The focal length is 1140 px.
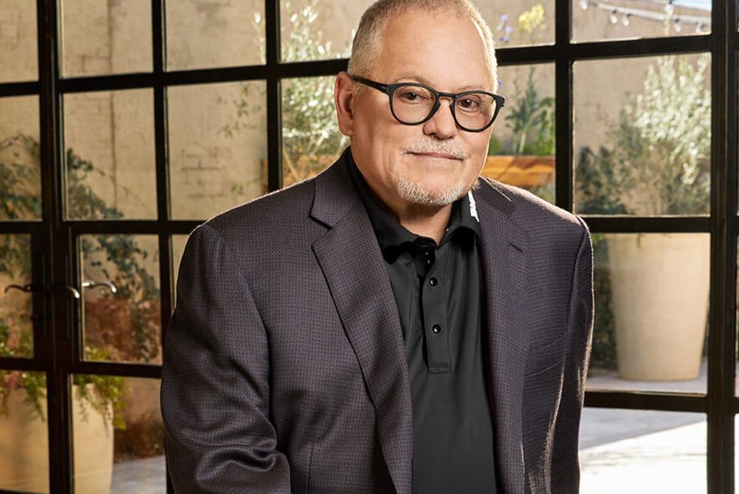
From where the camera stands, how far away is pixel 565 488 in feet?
6.71

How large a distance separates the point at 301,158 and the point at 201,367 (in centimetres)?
190

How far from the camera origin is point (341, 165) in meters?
1.94

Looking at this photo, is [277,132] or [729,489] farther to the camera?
[277,132]

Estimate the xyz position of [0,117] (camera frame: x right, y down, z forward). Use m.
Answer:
(-1.34, -0.47, 4.16)

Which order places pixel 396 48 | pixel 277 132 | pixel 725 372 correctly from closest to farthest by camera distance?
pixel 396 48 → pixel 725 372 → pixel 277 132

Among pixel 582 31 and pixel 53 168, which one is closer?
pixel 582 31

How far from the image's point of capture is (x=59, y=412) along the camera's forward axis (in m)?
4.09

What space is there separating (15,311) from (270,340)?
8.81ft

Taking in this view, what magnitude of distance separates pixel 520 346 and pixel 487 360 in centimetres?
7

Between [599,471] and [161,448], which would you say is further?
[161,448]

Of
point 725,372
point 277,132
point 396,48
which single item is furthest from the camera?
point 277,132

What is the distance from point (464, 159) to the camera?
5.90 feet

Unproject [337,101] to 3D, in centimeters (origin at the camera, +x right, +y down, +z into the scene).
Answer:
(-5, -24, 190)

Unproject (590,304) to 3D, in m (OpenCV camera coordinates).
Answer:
(0.39, 0.10, 2.02)

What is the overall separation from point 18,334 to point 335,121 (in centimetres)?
153

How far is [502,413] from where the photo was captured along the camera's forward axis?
1.78m

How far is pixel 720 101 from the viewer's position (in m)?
2.96

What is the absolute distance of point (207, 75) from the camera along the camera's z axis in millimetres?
3715

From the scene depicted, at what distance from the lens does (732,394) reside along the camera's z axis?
2989mm

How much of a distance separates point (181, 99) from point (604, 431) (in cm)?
173

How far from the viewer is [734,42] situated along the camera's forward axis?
294 centimetres

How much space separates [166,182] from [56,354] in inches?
31.8
